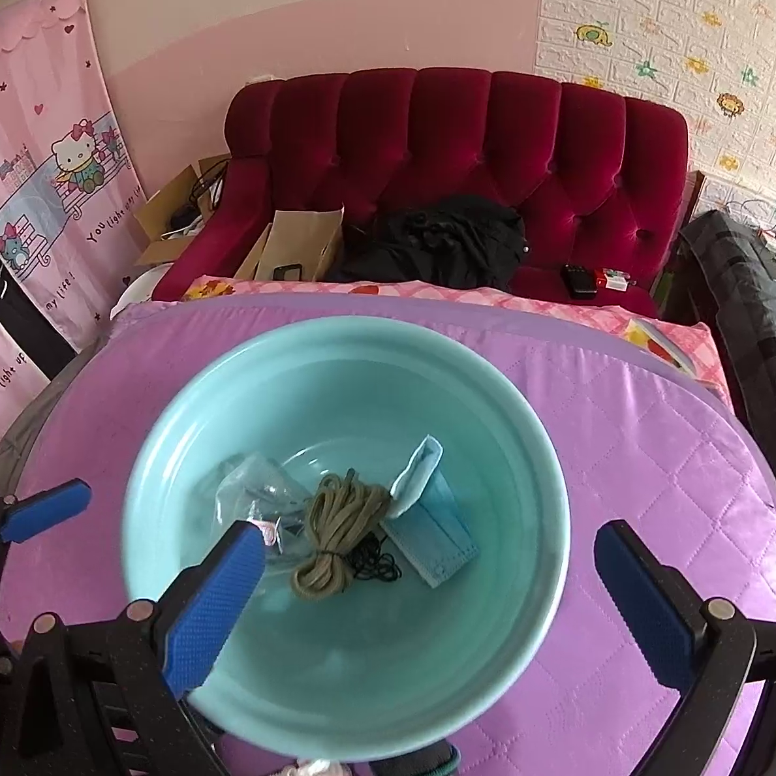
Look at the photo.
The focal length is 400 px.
depth of the blue face mask
Answer in a sentence.
From where the picture was taken, the blue face mask is about 28.4 cm away.
To grasp the blue face mask, what opening width is needed? Answer in a sentence.
Edge to edge, the blue face mask spans 5.8 cm.
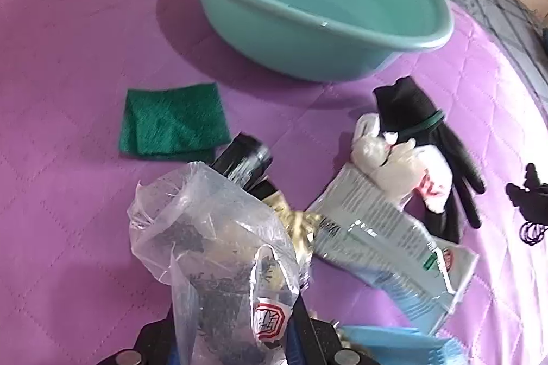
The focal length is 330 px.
depth of the green cloth
Answer in a sentence.
From where the picture was taken, the green cloth is about 24.0 cm away.
To grasp the green cloth, what opening width is needed? Answer in a sentence.
Edge to edge, the green cloth spans 7.7 cm.
